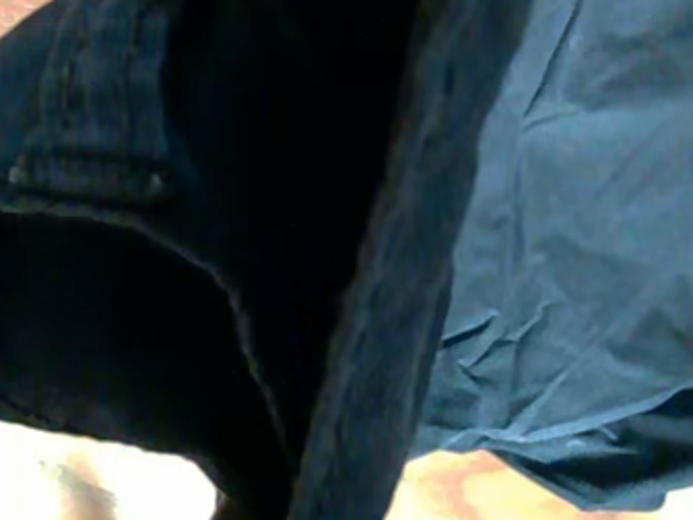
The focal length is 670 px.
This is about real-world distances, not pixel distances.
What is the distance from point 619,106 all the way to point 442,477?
186 mm

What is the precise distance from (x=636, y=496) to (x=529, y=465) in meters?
0.066

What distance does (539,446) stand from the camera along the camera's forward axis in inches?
13.29

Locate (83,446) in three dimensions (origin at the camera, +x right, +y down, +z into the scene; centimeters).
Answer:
(-10.9, 7.7, 26.9)

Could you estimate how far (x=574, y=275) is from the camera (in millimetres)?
315

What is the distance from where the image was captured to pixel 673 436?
35.3 centimetres

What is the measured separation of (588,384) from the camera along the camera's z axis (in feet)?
1.077

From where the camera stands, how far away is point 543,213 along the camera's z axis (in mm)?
301

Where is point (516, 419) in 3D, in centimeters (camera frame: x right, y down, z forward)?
(7.9, 7.5, 32.2)

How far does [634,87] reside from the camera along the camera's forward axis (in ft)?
0.949

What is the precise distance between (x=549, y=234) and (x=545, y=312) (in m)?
0.037

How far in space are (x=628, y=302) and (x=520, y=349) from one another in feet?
0.187

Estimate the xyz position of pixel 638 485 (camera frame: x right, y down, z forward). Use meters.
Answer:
(0.147, 0.115, 0.351)

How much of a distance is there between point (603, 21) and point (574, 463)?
21.0 cm

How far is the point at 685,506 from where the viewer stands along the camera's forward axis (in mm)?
379

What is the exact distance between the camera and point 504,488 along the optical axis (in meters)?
0.341

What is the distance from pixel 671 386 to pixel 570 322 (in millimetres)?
68

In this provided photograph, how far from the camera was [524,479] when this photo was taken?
341mm
